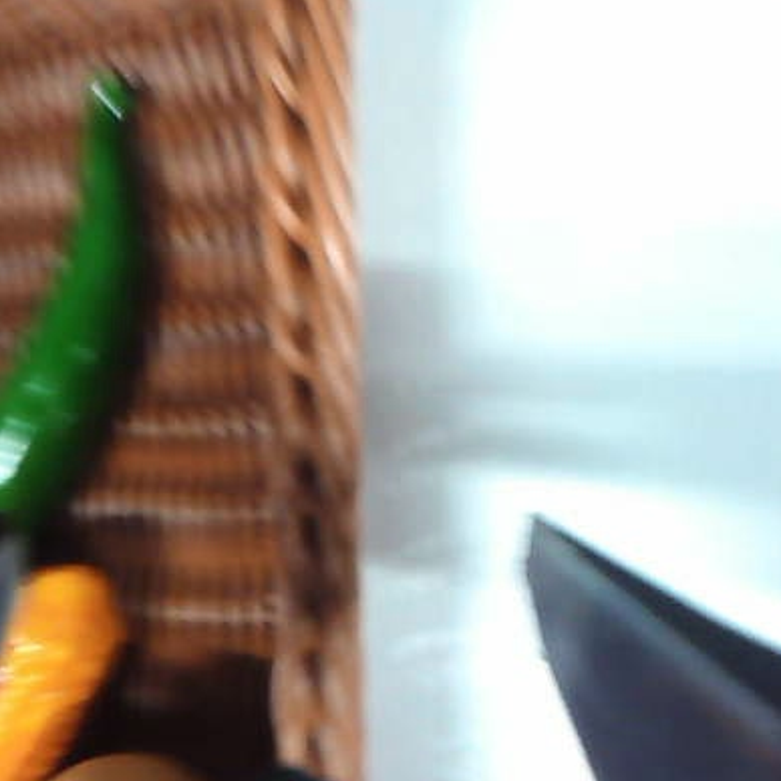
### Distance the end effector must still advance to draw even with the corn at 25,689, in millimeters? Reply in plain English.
The corn at 25,689 lies ahead of the gripper tips, along the gripper axis, by 25 millimeters.

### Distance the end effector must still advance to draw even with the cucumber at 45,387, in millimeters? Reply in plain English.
The cucumber at 45,387 lies ahead of the gripper tips, along the gripper axis, by 64 millimeters.

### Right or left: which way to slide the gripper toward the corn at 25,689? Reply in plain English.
For alignment with the corn at 25,689, the direction of travel is left.

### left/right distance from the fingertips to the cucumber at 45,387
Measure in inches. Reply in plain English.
In the left-right direction, the cucumber at 45,387 is displaced from the claw by 1.9 inches left.

